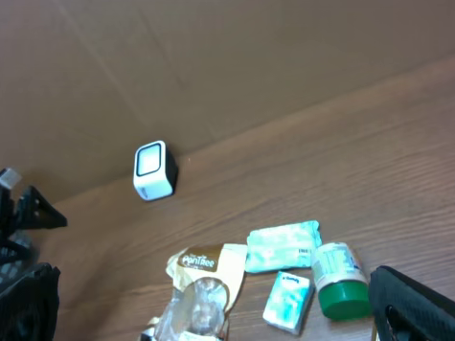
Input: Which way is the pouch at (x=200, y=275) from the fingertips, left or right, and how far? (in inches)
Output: Left 1.4 in.
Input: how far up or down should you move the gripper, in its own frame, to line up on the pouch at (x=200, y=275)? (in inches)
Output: Down 12.1 in.
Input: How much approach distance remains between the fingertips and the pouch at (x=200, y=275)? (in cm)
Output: Roughly 32.2 cm.
